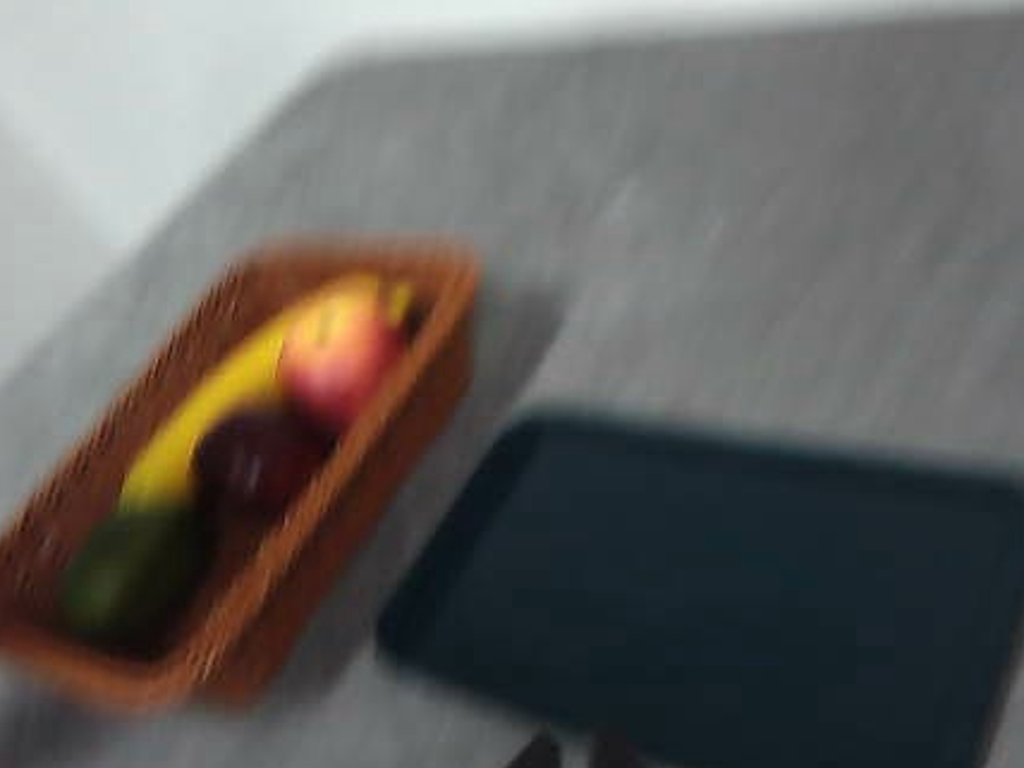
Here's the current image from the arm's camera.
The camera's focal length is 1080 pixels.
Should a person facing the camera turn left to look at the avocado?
no
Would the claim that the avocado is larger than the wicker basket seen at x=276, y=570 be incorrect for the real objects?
yes
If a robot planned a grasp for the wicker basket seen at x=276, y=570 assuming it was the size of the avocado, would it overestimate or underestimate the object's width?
underestimate
